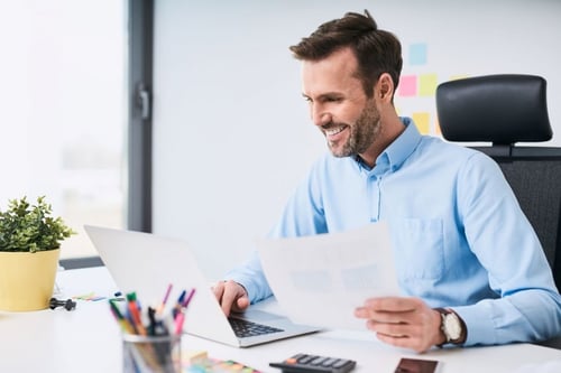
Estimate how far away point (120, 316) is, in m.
0.774
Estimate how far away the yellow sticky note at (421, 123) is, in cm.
249.2
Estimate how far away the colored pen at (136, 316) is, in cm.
78.6
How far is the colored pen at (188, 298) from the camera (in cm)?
83.5
